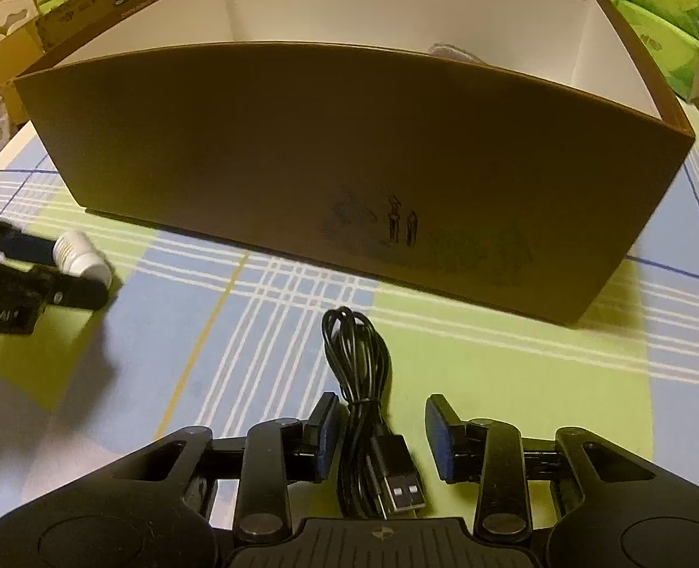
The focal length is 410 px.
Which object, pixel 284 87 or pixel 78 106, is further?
pixel 78 106

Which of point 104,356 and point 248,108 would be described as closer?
point 248,108

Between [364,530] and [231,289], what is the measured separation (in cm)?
16.8

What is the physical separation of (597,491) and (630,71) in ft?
0.610

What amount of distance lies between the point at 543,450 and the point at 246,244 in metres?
0.185

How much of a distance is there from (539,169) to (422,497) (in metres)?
0.111

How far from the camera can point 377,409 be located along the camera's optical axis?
142mm

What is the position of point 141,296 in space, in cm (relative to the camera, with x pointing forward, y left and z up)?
(20.8, 11.5, -0.6)

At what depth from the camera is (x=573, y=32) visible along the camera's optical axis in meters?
0.249

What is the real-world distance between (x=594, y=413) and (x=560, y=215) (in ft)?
0.299

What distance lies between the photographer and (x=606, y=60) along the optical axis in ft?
0.601

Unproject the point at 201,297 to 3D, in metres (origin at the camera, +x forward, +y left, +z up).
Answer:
(0.205, 0.077, -0.006)

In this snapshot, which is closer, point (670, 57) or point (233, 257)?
point (233, 257)

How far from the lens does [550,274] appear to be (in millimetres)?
157

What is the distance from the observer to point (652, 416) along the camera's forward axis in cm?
14.7

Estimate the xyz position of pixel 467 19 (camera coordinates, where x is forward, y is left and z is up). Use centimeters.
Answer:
(28.0, -9.2, 22.0)

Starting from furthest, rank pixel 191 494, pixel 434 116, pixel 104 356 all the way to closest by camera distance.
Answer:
pixel 104 356 → pixel 434 116 → pixel 191 494

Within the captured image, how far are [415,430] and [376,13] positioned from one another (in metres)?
0.328

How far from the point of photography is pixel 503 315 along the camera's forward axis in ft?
0.612

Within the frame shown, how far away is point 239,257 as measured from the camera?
0.720 feet

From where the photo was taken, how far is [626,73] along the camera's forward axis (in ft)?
0.488

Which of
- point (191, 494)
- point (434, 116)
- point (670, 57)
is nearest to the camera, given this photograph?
point (191, 494)

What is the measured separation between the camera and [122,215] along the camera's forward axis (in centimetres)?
25.0
